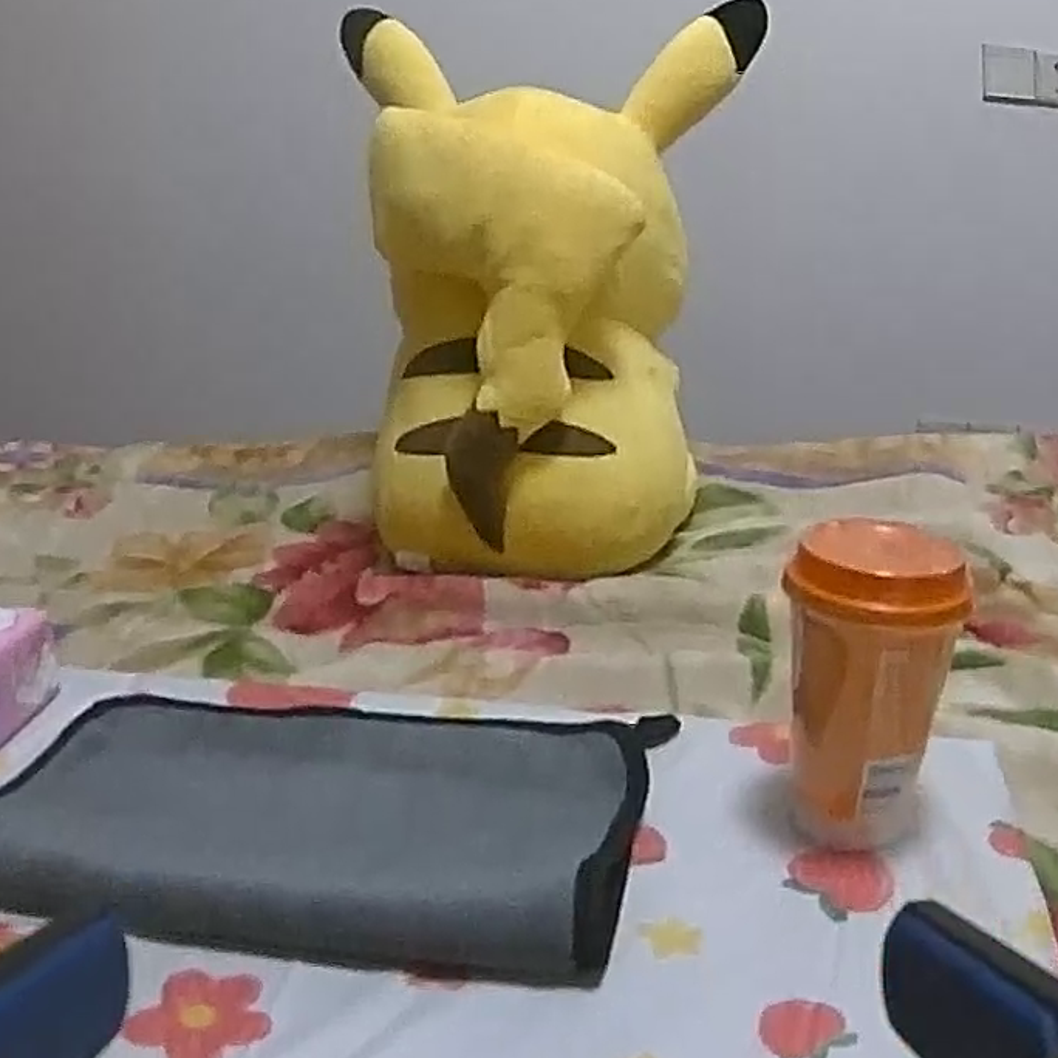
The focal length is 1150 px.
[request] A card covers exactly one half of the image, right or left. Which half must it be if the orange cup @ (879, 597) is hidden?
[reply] Right
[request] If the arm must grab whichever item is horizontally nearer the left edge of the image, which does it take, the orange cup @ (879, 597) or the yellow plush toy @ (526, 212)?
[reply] The yellow plush toy
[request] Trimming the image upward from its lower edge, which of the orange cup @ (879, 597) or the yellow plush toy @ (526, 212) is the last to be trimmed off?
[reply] The yellow plush toy
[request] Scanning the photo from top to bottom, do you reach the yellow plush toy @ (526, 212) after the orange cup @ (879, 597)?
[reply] No
